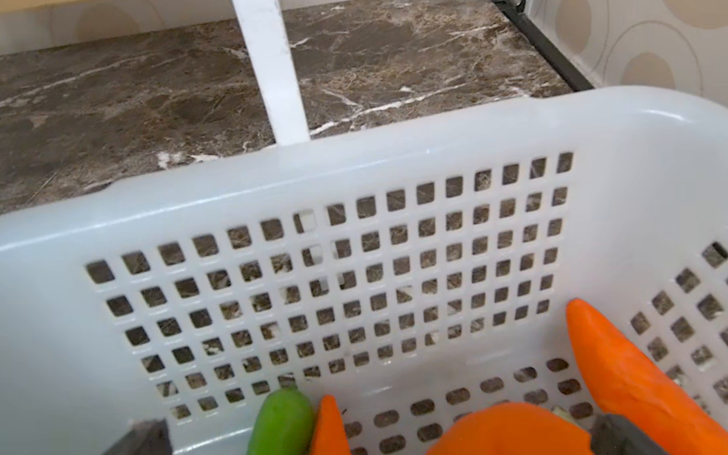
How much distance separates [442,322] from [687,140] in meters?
0.107

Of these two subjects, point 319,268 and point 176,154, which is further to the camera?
point 176,154

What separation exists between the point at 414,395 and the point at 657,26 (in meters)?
0.323

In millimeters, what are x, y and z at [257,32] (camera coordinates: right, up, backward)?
(-29, 50, -117)

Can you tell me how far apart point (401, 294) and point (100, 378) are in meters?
0.109

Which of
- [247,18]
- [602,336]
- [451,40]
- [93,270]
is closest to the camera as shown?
[247,18]

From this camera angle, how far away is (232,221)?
0.442 ft

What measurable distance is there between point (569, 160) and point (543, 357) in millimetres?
90

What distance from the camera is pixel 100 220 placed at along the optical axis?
12.8 cm

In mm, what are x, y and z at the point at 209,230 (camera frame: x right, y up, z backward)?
(-46, 0, -134)

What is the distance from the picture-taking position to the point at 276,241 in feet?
0.464

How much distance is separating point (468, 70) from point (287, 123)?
248 millimetres

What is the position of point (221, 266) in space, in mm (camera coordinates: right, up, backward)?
(-45, -11, -142)

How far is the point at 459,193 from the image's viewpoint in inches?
5.92

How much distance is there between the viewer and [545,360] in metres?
0.197

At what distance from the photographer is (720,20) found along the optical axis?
271 millimetres

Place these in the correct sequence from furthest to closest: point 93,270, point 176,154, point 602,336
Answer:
point 176,154, point 602,336, point 93,270

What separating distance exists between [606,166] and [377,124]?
181mm

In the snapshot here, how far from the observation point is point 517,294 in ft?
0.613

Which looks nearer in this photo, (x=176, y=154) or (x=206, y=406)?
(x=206, y=406)

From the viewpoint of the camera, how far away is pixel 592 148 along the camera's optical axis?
0.148 m

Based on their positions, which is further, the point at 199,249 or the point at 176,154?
the point at 176,154

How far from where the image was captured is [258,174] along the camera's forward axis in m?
0.134
